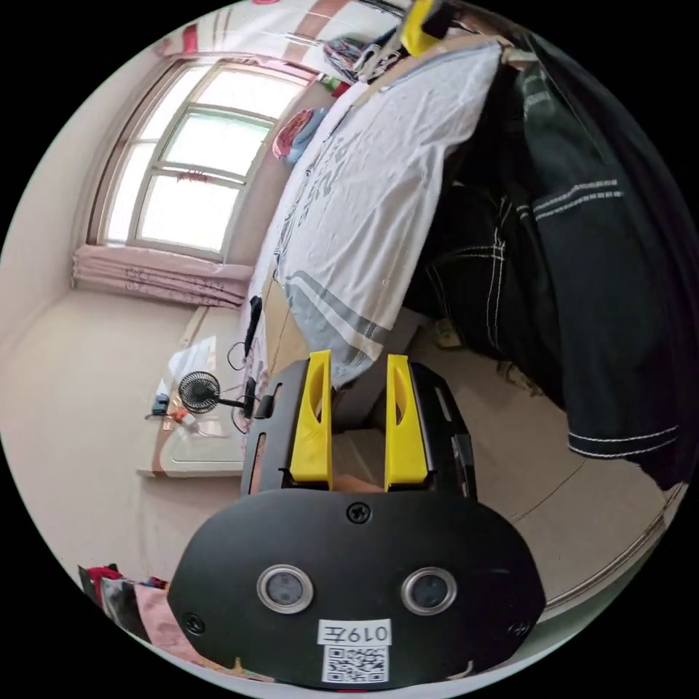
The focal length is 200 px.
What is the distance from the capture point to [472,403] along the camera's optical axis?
26.85 inches

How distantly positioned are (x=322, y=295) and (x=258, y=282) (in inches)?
52.24

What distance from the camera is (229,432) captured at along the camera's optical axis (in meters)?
0.851

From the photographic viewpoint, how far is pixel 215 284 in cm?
180.7

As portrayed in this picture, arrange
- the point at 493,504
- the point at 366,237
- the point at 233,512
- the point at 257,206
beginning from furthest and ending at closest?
1. the point at 257,206
2. the point at 493,504
3. the point at 366,237
4. the point at 233,512

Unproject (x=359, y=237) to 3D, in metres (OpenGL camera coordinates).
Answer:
(0.008, 0.128, -0.200)

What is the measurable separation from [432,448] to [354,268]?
0.599 feet

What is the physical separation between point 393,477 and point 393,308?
124 millimetres

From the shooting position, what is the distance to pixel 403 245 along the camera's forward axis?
0.476 feet

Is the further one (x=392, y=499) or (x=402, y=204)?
(x=402, y=204)

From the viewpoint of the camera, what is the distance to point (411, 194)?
13.9cm

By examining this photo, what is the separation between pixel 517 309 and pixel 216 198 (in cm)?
285.0

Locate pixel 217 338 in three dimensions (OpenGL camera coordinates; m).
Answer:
(-1.123, 0.142, -1.494)

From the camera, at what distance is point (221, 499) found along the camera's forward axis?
24.58 inches

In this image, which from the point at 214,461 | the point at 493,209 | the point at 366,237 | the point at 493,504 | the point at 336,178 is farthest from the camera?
the point at 214,461

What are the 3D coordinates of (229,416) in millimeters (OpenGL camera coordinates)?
(-628, -316, -917)

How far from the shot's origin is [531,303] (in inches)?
3.97

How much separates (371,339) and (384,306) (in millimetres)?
30

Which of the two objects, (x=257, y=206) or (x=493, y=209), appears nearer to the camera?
(x=493, y=209)

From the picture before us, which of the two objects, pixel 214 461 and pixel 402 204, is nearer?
pixel 402 204

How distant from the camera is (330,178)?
34.4 cm

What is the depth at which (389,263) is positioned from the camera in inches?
6.17

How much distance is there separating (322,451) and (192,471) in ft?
3.078
